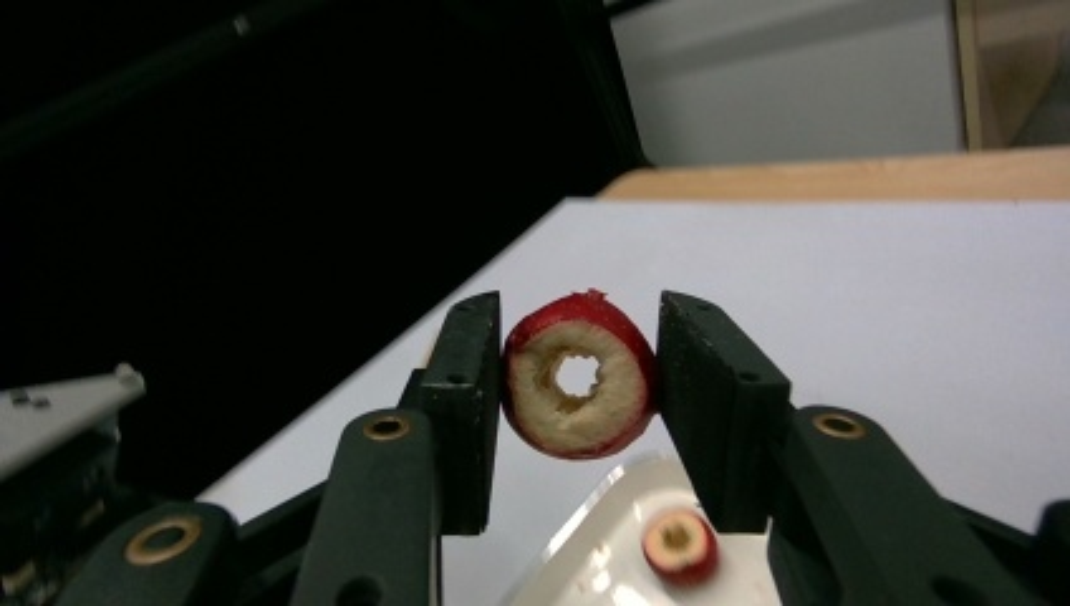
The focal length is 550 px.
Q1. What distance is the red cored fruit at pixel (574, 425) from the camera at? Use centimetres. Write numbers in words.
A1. Eight centimetres

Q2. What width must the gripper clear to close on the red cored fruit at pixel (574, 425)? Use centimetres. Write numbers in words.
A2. Two centimetres

